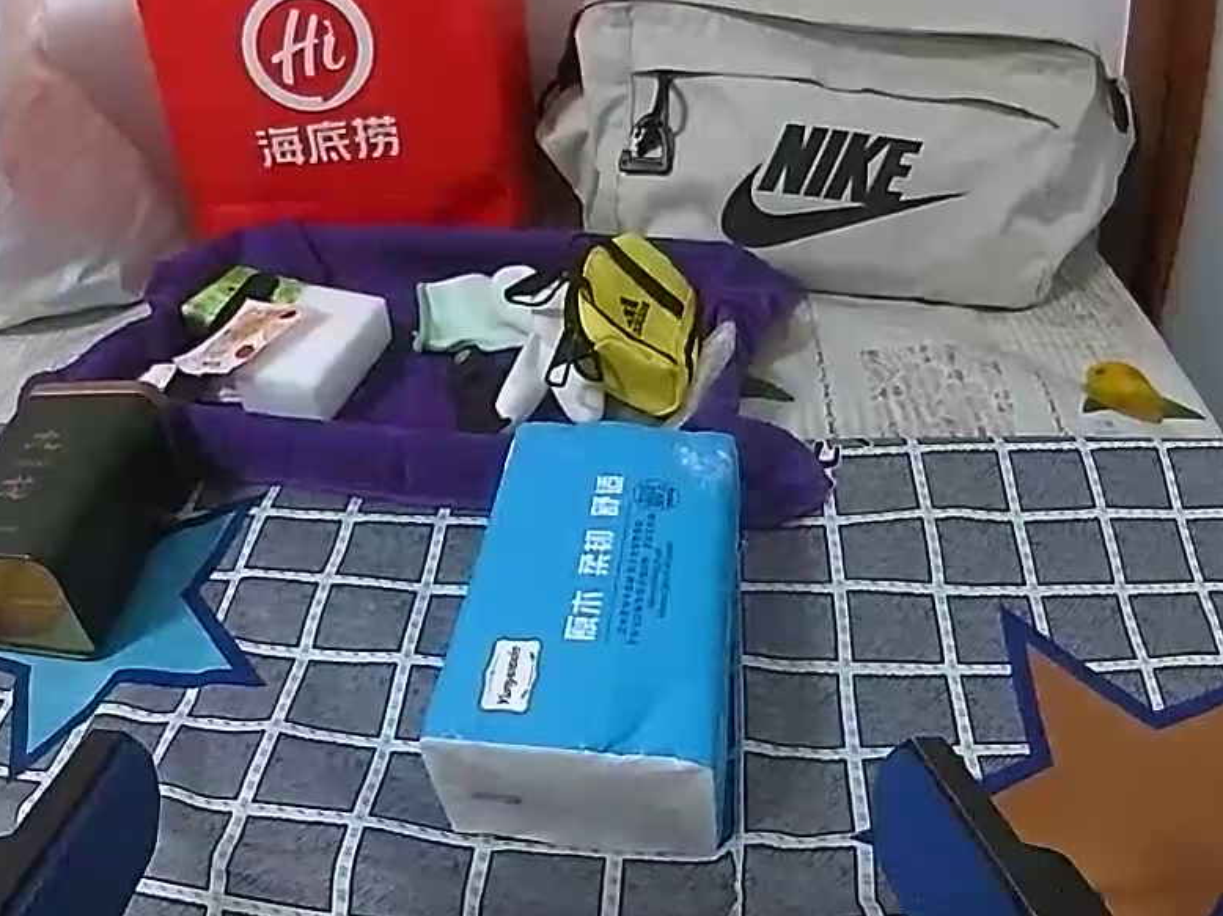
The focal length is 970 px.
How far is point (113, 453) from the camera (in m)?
0.402
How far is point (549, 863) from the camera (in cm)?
29.5
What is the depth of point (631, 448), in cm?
36.6
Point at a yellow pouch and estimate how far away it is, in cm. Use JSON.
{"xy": [605, 341], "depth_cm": 42.6}
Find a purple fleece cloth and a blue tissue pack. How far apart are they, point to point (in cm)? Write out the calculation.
Purple fleece cloth: at (396, 440), depth ≈ 42.3 cm
Blue tissue pack: at (579, 710), depth ≈ 27.7 cm
Offset in the image plane ≈ 11.0 cm
Depth offset = 42.3 − 27.7 = 14.6 cm
Total distance = √(offset in the image plane² + depth offset²) = √(11.0² + 14.6²) = 18.3 cm
